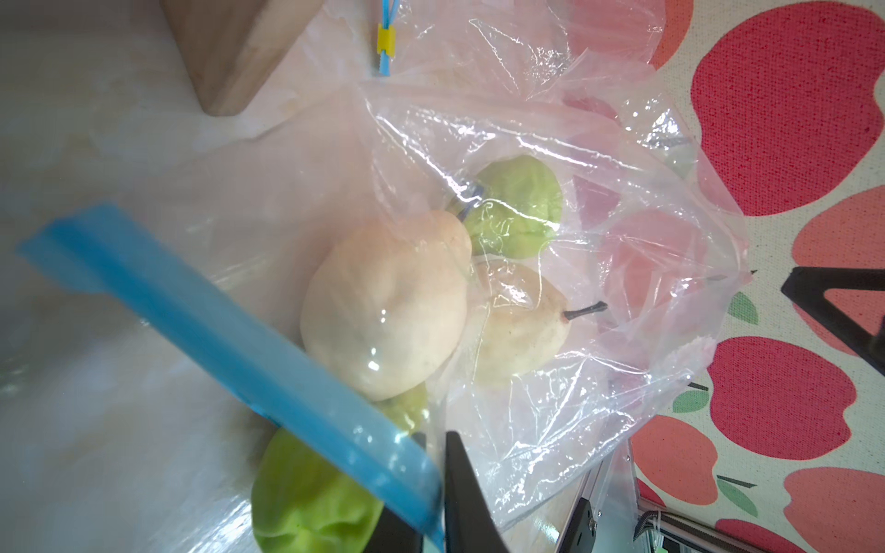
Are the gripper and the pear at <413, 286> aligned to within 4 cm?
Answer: yes
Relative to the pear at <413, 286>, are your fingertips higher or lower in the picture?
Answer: lower
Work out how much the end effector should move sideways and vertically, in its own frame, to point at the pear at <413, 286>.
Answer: left by 0.4 in; up by 1.1 in
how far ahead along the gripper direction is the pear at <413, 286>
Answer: 1.8 in
